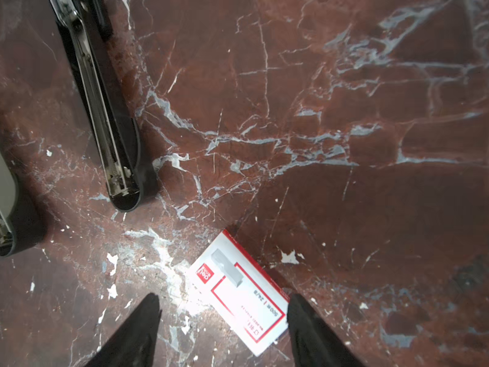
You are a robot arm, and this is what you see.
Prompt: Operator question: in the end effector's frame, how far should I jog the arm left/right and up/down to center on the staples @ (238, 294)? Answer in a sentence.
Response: To line the gripper up with the staples @ (238, 294) in its own frame, it should move 13 mm to the right and 36 mm down.

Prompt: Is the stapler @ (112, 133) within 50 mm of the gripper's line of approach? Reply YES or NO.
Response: NO

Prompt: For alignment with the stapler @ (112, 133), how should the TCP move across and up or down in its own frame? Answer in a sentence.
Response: Move 72 mm to the left and 54 mm up.

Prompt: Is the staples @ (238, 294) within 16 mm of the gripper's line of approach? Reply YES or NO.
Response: NO

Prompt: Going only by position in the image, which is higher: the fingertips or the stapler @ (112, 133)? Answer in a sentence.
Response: In the image, the stapler @ (112, 133) appears higher than the fingertips.

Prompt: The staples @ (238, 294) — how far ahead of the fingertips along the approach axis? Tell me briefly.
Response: Estimated 32 mm.

